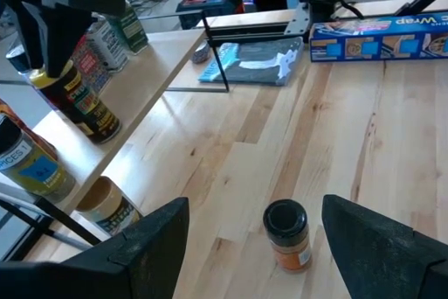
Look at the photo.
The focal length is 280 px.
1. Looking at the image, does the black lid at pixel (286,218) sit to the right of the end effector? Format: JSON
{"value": true}
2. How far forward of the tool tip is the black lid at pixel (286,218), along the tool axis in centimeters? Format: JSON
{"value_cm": 15.4}
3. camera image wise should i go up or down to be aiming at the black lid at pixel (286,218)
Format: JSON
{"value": "down"}
